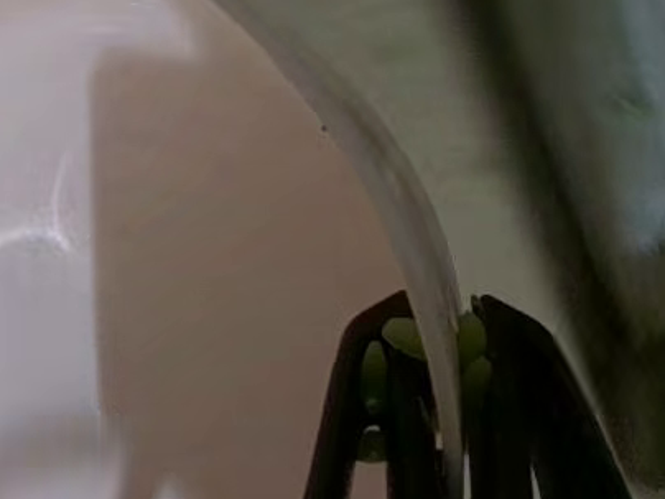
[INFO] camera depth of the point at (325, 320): 16 cm.
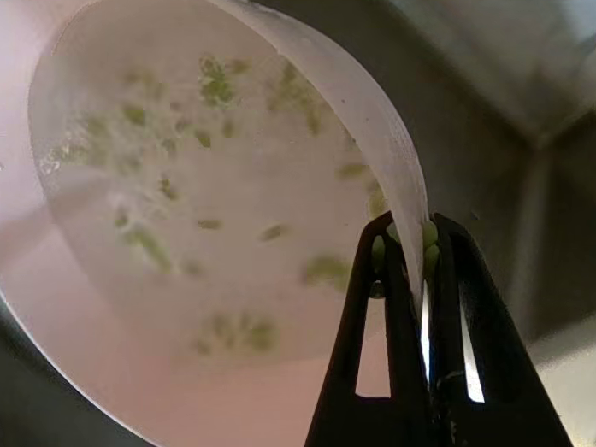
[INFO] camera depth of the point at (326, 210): 17 cm.
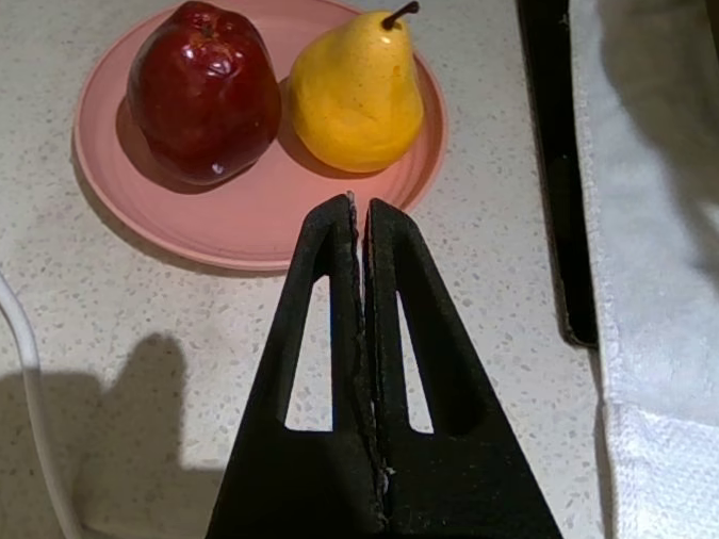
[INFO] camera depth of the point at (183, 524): 27 cm.
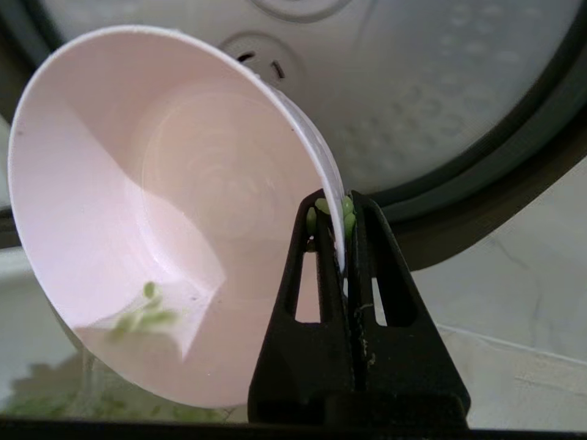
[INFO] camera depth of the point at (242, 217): 18 cm.
